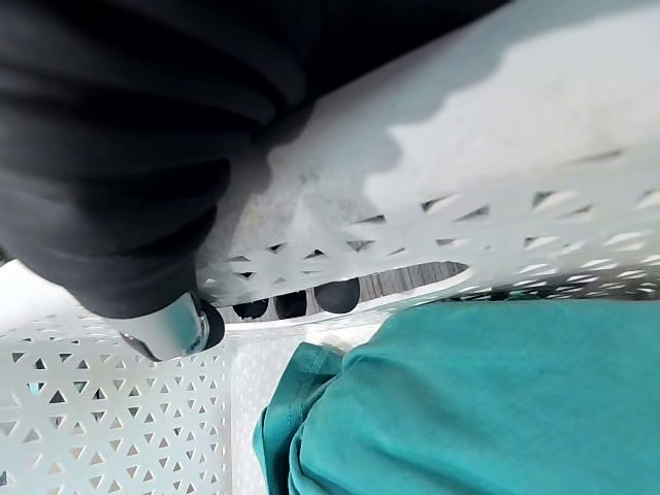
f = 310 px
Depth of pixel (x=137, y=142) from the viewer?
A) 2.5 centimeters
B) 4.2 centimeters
B) 4.2 centimeters
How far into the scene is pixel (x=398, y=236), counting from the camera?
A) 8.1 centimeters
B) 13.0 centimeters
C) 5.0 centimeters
A) 8.1 centimeters
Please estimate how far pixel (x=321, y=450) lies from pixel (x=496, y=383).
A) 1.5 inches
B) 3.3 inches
B) 3.3 inches
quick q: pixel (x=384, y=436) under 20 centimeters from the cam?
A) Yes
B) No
A) Yes
